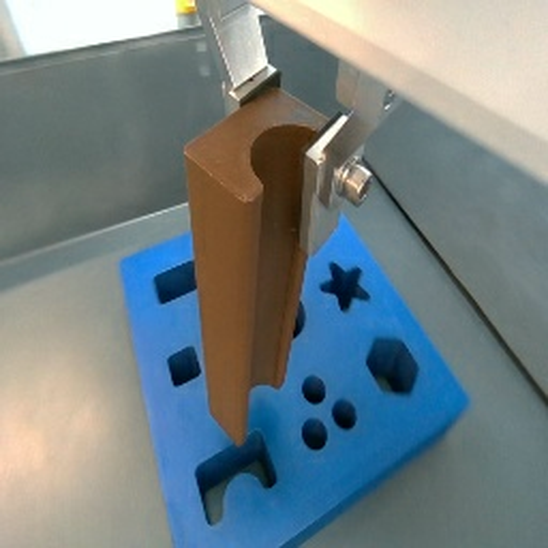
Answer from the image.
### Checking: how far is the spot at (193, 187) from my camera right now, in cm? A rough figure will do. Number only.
12

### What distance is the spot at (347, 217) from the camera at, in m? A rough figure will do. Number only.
0.44

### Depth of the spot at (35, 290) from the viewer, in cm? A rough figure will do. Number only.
36

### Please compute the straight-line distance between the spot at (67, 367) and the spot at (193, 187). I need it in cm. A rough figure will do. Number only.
28

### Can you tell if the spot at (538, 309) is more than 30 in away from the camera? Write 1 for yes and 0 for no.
0

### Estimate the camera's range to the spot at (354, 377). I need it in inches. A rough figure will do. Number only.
10

